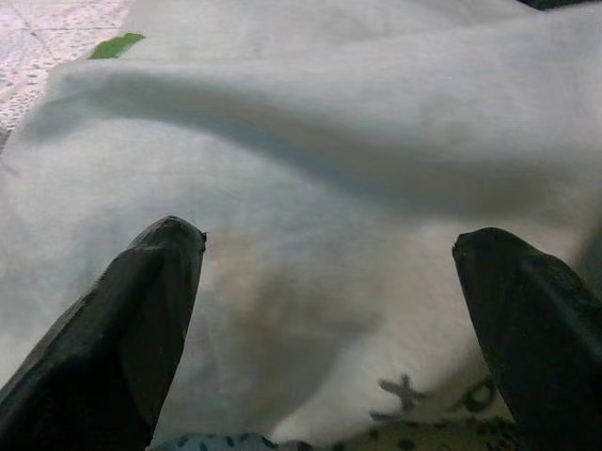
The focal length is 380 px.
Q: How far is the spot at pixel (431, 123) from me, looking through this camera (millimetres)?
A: 98 millimetres
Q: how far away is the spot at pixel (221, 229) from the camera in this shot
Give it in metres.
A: 0.120 metres
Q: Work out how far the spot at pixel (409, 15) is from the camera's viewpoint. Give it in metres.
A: 0.154 metres
